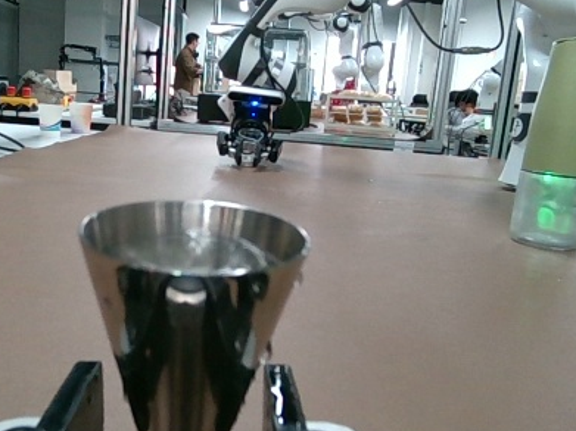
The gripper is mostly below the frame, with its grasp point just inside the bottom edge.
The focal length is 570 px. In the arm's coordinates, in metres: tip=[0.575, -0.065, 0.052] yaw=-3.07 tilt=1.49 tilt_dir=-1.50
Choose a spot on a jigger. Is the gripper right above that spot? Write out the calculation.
Jigger: at (193, 321)
Going straight down, the gripper lands at: (182, 411)
Gap right in the picture ≈ 0.004 m
Gap up in the picture ≈ -0.048 m, after correcting for the viewing angle (in raw pixels, the point is above the landing spot)
Picture right, in the arm's axes = (cos(yaw), sin(yaw)) = (cos(-3.07), sin(-3.07)) = (-0.997, -0.072)
Picture up, in the arm's axes = (-sin(yaw), cos(yaw)) = (0.072, -0.997)
Move = gap right × picture right + gap up × picture up = 0.004 × (-0.997, -0.072) + (-0.048) × (0.072, -0.997) = (-0.007, 0.048) m
Goal = tip + move = (0.575, -0.065) + (-0.007, 0.048) = (0.568, -0.017) m
Length of the move = √((-0.007)² + 0.048²) = 0.049 m
Lined up (within 0.02 m)? 0.049 ≥ 0.02, so no
